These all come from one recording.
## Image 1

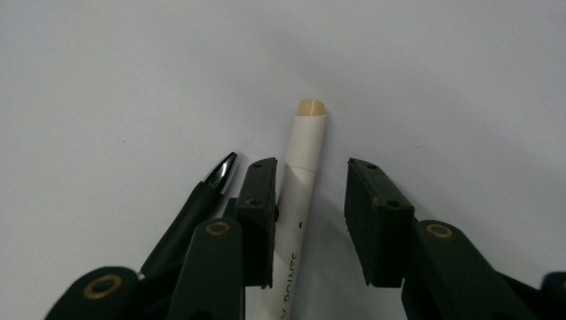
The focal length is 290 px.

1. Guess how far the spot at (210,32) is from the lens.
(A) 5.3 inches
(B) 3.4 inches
(A)
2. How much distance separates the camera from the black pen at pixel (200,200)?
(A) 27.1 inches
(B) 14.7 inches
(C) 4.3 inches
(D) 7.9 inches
(C)
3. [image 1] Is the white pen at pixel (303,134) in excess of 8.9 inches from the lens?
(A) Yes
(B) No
(B)
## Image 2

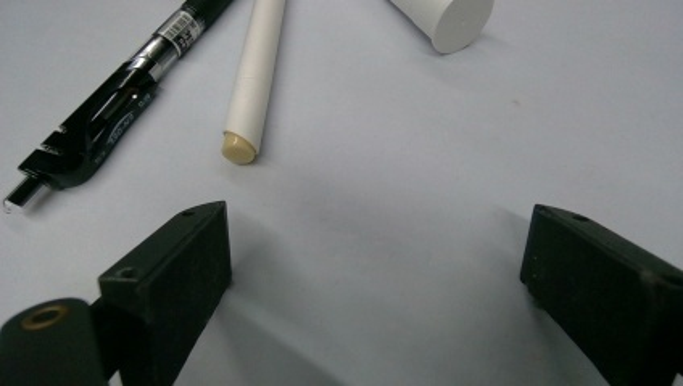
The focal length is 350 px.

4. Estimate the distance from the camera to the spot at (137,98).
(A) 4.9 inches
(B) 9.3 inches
(A)
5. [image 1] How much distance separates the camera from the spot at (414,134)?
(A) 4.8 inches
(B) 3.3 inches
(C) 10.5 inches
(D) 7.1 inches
(A)
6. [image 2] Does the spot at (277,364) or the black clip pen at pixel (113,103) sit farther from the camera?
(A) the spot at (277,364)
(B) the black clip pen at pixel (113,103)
(B)
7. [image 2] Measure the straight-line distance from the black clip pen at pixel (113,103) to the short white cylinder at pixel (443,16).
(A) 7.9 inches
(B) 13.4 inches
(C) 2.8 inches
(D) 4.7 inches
(D)
